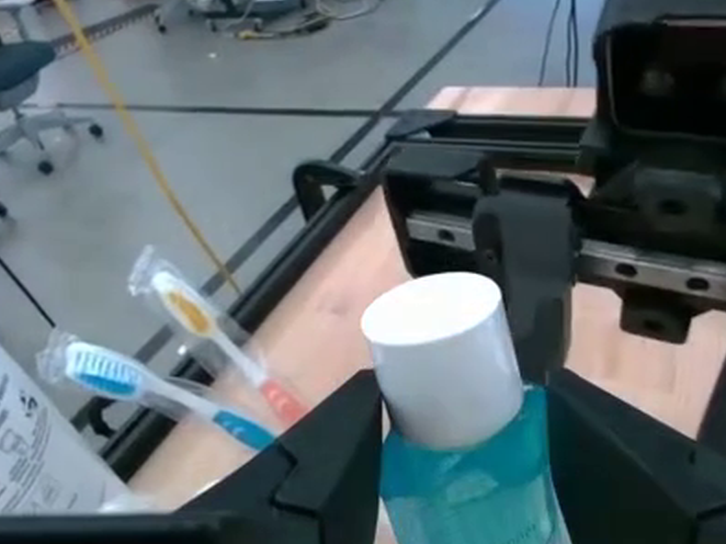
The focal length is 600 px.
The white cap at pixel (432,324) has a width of 2.1 cm.
